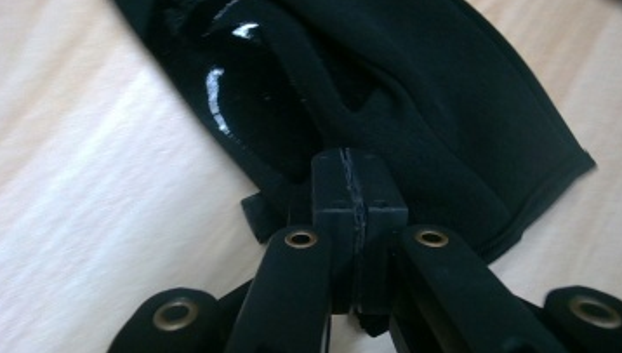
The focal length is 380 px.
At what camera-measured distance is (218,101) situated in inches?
4.28

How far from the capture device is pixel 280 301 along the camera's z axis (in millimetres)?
60

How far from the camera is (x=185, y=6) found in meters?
0.115

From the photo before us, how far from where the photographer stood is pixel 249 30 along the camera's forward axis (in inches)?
4.67

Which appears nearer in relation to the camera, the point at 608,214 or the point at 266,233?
the point at 266,233

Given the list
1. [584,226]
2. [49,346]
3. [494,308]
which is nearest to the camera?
[494,308]

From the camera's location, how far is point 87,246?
107mm

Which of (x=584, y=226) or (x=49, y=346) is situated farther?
(x=584, y=226)

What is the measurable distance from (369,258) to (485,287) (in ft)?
0.092

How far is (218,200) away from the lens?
0.376 ft

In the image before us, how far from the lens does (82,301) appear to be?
0.103 metres

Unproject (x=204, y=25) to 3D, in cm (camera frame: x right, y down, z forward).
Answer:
(-3.2, -4.6, 11.5)

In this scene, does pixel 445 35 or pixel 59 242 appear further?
pixel 445 35

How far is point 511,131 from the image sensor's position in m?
0.118

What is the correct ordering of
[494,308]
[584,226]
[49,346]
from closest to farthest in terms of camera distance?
[494,308] < [49,346] < [584,226]

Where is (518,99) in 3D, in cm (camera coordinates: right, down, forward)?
(6.8, -2.5, 12.2)

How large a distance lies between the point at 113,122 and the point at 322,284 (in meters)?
0.090

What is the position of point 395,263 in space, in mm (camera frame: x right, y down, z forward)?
(18, 19, 80)

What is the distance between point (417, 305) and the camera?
0.066 metres

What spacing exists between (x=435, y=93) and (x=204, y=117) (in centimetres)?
7.3

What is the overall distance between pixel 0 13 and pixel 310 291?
0.447 ft

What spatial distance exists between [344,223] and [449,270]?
0.080ft

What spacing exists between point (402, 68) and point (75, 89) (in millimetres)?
103
